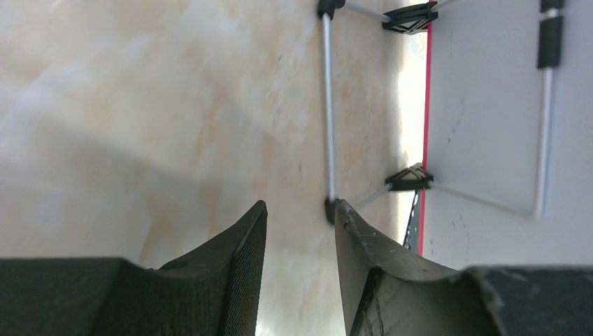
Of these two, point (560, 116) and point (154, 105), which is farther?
point (560, 116)

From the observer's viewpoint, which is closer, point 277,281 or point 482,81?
point 277,281

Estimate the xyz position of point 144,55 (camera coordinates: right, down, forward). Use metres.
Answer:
(-0.057, -0.041, 0.108)

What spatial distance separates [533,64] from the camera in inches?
6.88

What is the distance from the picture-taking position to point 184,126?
0.12 m

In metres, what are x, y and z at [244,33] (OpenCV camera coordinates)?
(-0.027, -0.064, 0.143)

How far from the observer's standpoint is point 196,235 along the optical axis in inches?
5.26

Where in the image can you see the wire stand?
(329, 112)

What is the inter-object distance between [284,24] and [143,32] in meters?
0.08

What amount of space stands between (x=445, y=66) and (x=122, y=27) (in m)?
0.24

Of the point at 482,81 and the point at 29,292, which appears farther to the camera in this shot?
the point at 482,81

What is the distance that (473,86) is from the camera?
0.726ft

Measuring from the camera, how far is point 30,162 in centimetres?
8.7

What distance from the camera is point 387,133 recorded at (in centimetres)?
28.8

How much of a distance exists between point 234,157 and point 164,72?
4.8cm

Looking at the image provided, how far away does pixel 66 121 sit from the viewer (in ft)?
0.30

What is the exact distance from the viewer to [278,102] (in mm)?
166

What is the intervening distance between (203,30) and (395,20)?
0.634 ft
